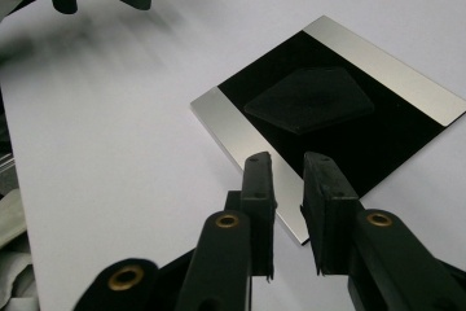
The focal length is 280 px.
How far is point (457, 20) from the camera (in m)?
0.254
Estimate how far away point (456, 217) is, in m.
0.176
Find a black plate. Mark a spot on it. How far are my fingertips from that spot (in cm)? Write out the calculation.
Where the fingertips would meet: pixel (285, 171), depth ≈ 11.2 cm
Black plate: pixel (333, 113), depth ≈ 22.3 cm
Ahead = object depth − fingertip depth = 22.3 − 11.2 = 11.1 cm
Right of the fingertips ≈ 4.6 cm
Down from the fingertips ≈ -4.0 cm
Distance = √(ahead² + right² + down²) = √(11.1² + 4.6² + (-4.0)²) = 12.7 cm
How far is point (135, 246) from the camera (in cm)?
20.4
